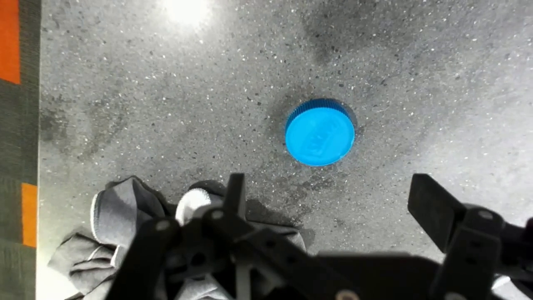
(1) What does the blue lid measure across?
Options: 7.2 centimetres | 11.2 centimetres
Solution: 7.2 centimetres
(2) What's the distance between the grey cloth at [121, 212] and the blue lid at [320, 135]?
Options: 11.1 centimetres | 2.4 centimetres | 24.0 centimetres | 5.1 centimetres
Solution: 24.0 centimetres
